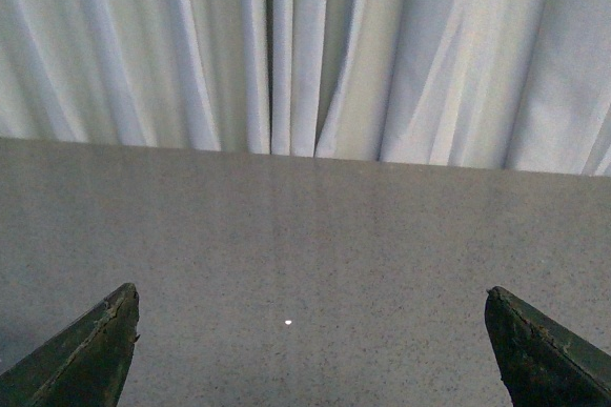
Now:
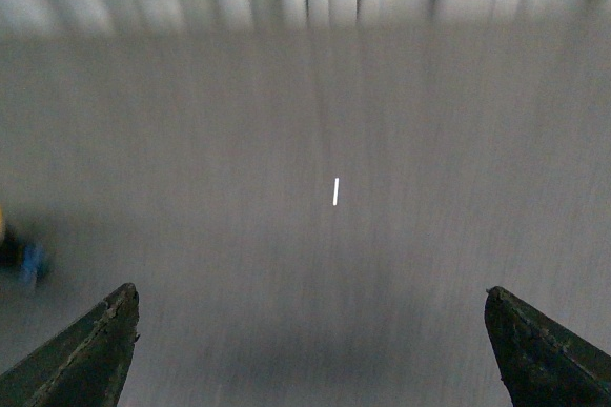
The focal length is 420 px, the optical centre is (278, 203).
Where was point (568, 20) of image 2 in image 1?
[489, 180]
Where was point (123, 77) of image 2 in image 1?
[89, 188]
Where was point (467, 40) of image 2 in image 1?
[407, 187]
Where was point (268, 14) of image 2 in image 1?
[234, 146]
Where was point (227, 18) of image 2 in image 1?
[196, 145]
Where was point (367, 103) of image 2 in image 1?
[319, 237]
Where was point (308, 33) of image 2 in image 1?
[269, 166]
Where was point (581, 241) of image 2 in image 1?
hidden
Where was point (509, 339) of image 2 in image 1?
on the gripper
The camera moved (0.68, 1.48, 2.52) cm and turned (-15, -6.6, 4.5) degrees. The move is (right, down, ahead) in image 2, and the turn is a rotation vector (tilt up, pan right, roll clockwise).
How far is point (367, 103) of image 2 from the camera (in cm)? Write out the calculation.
Match in image 1: (319, 237)
Lens distortion: small
With the camera's turn undone = (319, 237) rotated by (15, 6.6, -4.5) degrees = (368, 120)
Shift in y = 120 - 103 = 17 px
Pixels from centre = 120 - 203 = -83 px
Depth = (focal length * move down - pixels from centre * move ahead) / shift = (420 * 1.48 - (-83) * 2.52) / 17 = (621.6 - (-209.16)) / 17 = 830.76 / 17 = 48.9 cm
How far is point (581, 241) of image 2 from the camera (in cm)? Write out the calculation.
Match in image 1: hidden, so can't triangulate
Depth ≈ 31.8 cm
